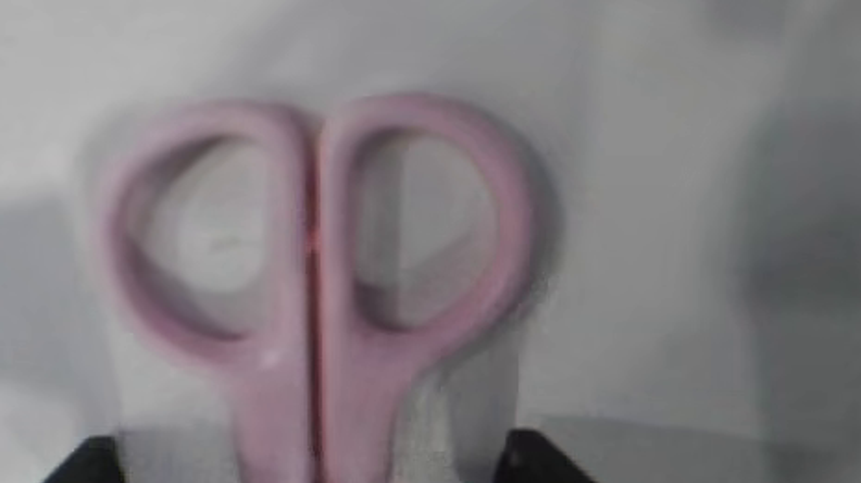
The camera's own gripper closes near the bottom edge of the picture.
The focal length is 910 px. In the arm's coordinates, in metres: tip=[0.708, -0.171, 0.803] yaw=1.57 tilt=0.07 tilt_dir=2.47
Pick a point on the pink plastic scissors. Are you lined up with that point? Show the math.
Pink plastic scissors: at (317, 322)
Where the gripper would land: (306, 458)
Offset right in the image ~ 0.001 m
Offset up in the image ~ 0.020 m
Image right, in the arm's axes = (cos(yaw), sin(yaw)) = (cos(1.57), sin(1.57)) = (0.001, 1.000)
Image up, in the arm's axes = (-sin(yaw), cos(yaw)) = (-1.000, 0.001)
Move = offset right * image right + offset up * image up = 0.001 * (0.001, 1.000) + 0.020 * (-1.000, 0.001) = (-0.020, 0.001) m
Target = tip + move = (0.708, -0.171) + (-0.020, 0.001) = (0.688, -0.170) m
Length of the move = sqrt((-0.020)**2 + 0.001**2) = 0.02002 m
Lined up (within 0.02 m)? 0.02002 >= 0.02, so no
